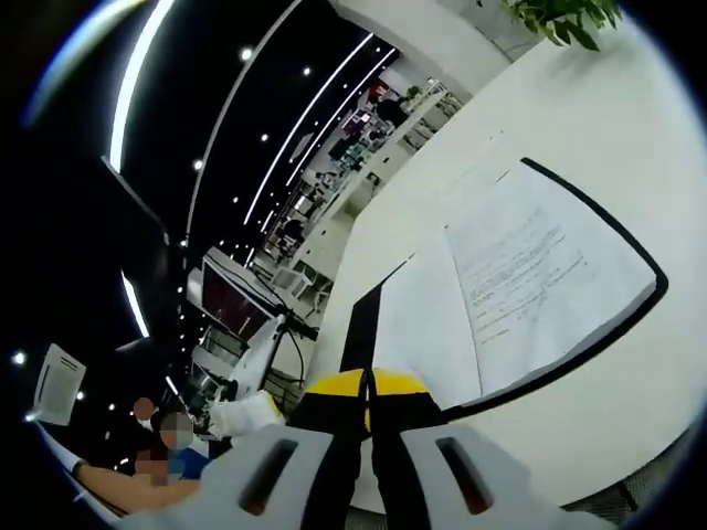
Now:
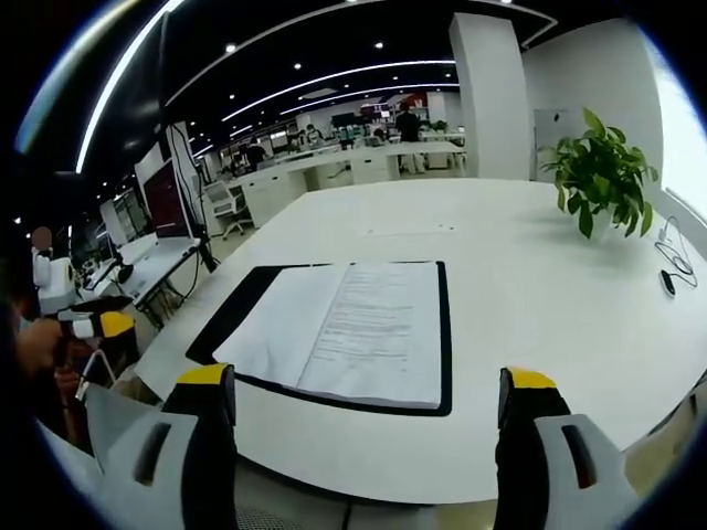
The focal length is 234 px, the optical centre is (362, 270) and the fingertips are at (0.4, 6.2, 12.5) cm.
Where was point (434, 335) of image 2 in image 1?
[587, 213]
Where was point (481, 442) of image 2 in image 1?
out of view
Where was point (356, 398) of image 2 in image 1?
[570, 352]
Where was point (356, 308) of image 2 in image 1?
[486, 256]
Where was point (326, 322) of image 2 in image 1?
[467, 295]
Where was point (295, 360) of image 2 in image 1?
[460, 363]
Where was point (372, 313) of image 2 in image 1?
[508, 247]
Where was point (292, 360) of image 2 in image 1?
[456, 366]
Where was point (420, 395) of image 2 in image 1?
[634, 286]
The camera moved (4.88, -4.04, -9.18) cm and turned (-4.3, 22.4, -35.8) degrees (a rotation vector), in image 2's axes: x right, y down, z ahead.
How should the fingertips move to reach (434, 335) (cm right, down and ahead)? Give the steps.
Same point in image 1: (587, 213)
Lens distortion: too large to triangulate
Depth by eye ≈ 31.5 cm
Right of the camera ≈ 10.3 cm
Down from the camera ≈ 9.2 cm
Offset = (right, down, depth) − fingertips = (10.3, 9.2, 31.5) − (0.4, 6.2, 12.5) = (9.9, 3.0, 19.0) cm
Between the fingers? no
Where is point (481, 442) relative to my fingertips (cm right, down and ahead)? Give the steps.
Same point in image 1: out of view, so can't triangulate
Depth by eye ≈ 18.2 cm
Right of the camera ≈ 13.1 cm
Down from the camera ≈ 19.0 cm
Offset = (right, down, depth) − fingertips = (13.1, 19.0, 18.2) − (0.4, 6.2, 12.5) = (12.7, 12.8, 5.7) cm
Between the fingers? no
